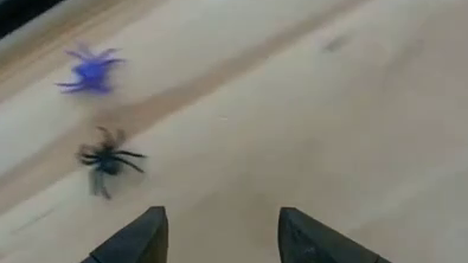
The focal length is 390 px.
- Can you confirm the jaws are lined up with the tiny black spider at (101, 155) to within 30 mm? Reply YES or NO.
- NO
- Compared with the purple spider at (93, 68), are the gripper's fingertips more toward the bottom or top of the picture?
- Bottom
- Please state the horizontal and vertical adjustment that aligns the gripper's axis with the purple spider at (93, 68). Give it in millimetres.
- Left by 63 mm and up by 33 mm
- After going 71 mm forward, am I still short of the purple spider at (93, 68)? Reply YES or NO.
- YES
